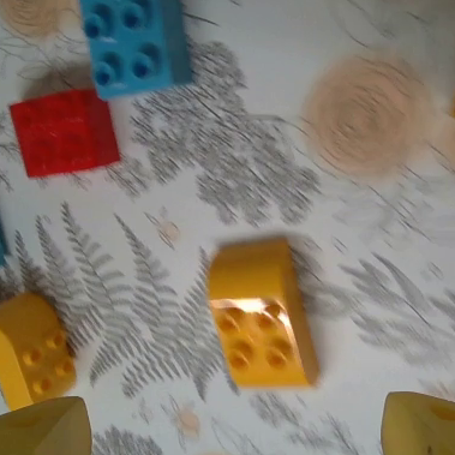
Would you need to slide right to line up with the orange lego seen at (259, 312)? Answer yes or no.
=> yes
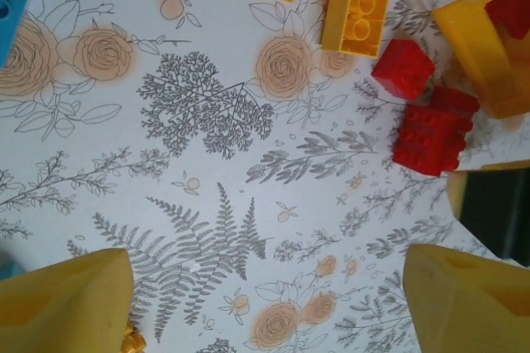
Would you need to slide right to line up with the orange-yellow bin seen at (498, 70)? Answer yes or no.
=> yes
